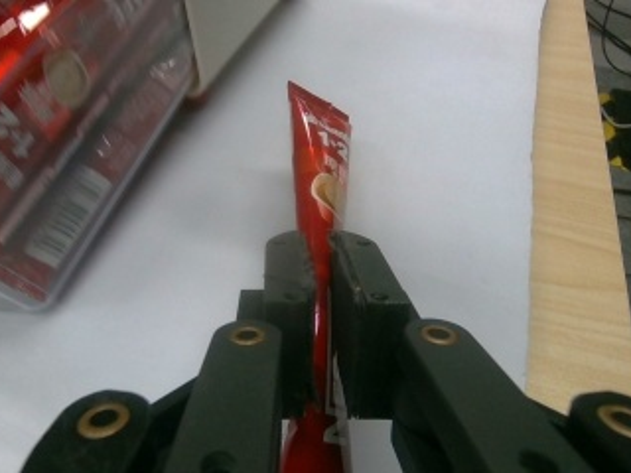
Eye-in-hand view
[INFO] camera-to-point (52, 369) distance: 12.1 centimeters
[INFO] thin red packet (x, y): (324, 188)
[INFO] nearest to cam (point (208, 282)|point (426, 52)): Point (208, 282)
